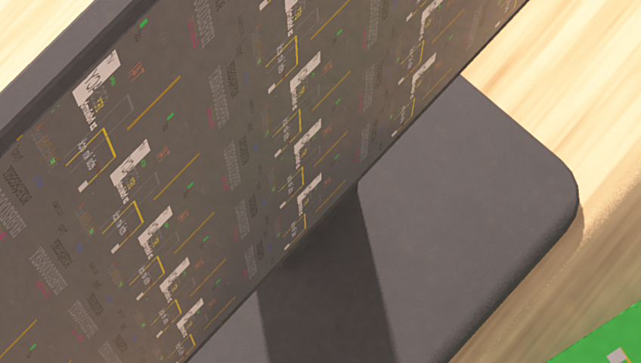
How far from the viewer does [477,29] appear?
73.3 cm

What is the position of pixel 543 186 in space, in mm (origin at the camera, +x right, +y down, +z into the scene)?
(112, 2, 838)

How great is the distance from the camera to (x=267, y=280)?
825 mm

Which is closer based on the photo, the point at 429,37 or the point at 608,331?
the point at 429,37

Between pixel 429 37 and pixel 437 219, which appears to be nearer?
pixel 429 37

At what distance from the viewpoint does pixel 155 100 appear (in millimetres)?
446

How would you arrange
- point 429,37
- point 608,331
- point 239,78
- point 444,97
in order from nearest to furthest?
point 239,78 < point 429,37 < point 608,331 < point 444,97

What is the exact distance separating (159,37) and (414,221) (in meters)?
0.432

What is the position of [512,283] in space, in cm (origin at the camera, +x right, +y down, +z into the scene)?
(9.5, 5.1, 82.4)

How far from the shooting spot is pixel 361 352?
81.5cm

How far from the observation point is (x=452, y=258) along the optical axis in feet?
2.715

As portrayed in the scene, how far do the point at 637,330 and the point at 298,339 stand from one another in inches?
6.44

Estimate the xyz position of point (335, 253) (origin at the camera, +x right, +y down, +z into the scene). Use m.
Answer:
(0.007, 0.036, 0.828)

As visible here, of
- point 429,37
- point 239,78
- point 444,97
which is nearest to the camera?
point 239,78

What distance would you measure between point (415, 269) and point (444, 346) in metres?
0.041

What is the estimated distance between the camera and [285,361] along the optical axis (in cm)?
81.4

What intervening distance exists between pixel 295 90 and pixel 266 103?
0.068 ft

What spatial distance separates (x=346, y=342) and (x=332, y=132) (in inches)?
7.69

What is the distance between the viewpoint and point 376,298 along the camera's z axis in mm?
822

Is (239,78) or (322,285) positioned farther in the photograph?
(322,285)

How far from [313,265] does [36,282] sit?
360mm

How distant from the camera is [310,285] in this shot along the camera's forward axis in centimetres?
82.4

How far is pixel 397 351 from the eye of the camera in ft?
2.674
